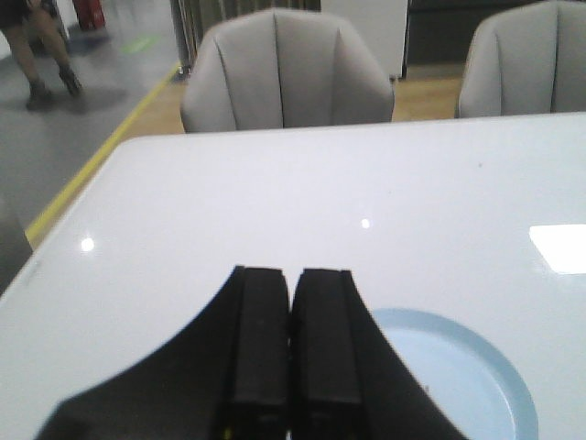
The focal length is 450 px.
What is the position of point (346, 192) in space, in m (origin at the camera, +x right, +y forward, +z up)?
(0.077, 0.658, 0.011)

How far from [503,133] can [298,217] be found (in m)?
0.426

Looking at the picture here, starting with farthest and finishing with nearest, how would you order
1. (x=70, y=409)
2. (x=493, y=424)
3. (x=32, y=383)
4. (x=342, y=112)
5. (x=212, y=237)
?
(x=342, y=112) > (x=212, y=237) > (x=32, y=383) > (x=493, y=424) > (x=70, y=409)

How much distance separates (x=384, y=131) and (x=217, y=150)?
1.005 feet

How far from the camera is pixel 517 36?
3.217 ft

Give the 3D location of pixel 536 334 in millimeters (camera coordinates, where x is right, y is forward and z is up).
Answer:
(228, 426, -126)

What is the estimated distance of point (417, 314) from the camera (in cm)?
45.1

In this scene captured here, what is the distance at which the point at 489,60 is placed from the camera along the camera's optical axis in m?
0.964

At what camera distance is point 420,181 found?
0.671m

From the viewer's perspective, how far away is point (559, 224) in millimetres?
564

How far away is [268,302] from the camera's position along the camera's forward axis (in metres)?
0.098

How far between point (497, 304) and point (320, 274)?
0.413 m

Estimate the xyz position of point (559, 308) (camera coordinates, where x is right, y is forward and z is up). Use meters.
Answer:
(0.265, 0.451, -0.108)

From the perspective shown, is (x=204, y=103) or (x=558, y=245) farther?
(x=204, y=103)

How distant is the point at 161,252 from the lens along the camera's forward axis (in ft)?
1.851

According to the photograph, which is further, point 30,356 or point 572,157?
point 572,157

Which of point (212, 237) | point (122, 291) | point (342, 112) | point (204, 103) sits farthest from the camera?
point (342, 112)

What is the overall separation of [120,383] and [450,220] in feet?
1.852

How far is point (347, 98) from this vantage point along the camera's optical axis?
107.4 centimetres

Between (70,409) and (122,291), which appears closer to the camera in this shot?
(70,409)

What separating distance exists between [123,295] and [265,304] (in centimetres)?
45.4

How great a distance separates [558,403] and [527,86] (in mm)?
818

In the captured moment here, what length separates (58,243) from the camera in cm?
59.2
